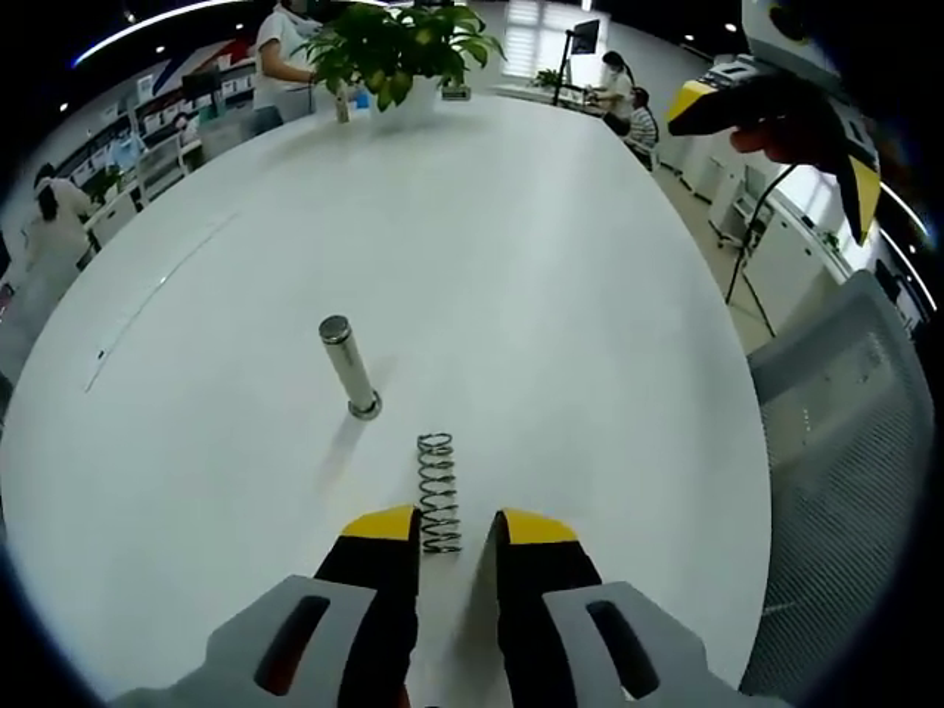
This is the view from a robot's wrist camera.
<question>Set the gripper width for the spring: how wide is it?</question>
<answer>0.017 m</answer>
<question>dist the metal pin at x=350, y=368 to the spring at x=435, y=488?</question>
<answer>0.063 m</answer>
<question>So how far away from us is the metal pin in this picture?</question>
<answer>0.117 m</answer>
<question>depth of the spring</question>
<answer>0.128 m</answer>
